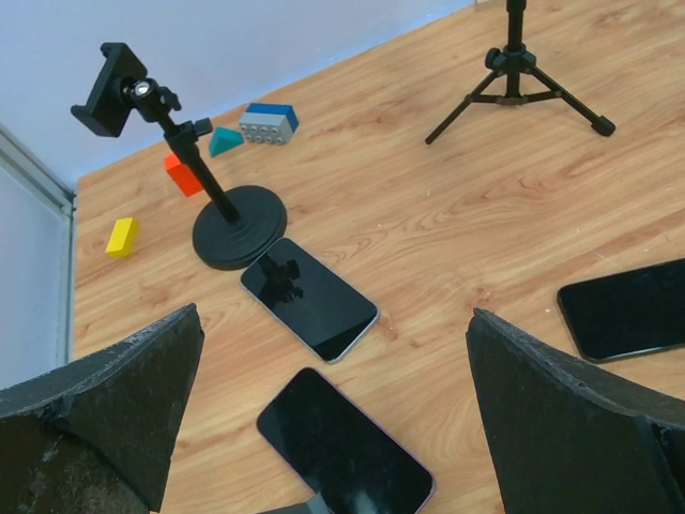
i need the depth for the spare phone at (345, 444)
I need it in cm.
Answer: Approximately 36.7 centimetres.
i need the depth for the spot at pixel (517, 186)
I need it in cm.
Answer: Approximately 47.5 centimetres.
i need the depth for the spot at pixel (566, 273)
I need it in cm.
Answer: Approximately 41.0 centimetres.
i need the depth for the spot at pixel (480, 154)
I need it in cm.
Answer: Approximately 51.1 centimetres.
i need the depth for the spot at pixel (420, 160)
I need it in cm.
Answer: Approximately 52.8 centimetres.
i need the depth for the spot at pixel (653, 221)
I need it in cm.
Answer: Approximately 41.7 centimetres.
